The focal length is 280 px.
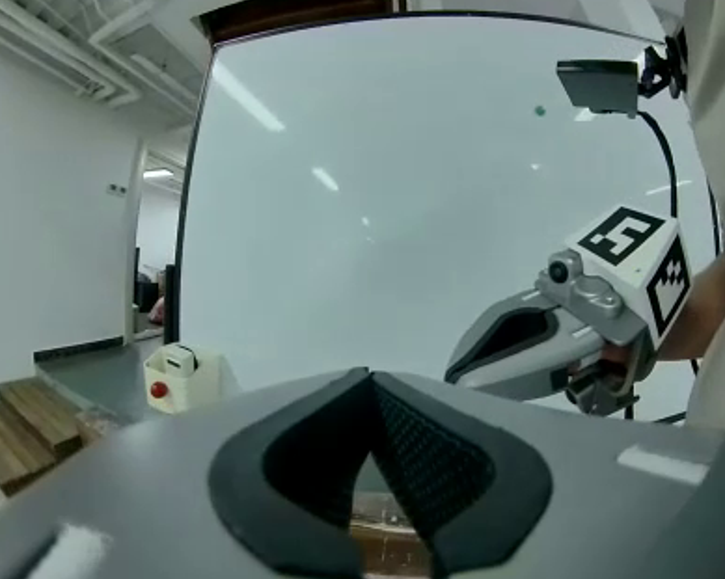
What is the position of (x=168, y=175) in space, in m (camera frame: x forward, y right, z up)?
(3.244, -2.718, 1.488)

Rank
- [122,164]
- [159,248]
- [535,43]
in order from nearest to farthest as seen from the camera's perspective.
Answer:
[535,43] < [122,164] < [159,248]

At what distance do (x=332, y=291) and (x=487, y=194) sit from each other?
1.051ft

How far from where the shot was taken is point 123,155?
2013 mm

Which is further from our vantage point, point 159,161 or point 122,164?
point 159,161

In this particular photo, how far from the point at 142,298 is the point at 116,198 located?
6.152 ft

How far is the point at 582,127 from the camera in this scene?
39.6cm

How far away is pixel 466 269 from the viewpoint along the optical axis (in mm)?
458

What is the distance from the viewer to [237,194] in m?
0.52

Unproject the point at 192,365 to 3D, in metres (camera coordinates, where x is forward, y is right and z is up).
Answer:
(0.466, -0.301, -0.145)

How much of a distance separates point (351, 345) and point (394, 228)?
21.9cm

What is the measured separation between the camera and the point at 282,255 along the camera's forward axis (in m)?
0.51

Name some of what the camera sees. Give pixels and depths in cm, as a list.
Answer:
- box (170, 377): 45.4 cm

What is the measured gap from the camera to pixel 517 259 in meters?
0.44

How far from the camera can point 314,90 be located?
47.5cm

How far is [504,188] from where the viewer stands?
43.5 centimetres

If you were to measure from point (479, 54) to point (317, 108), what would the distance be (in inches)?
13.75

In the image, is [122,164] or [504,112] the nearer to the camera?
[504,112]
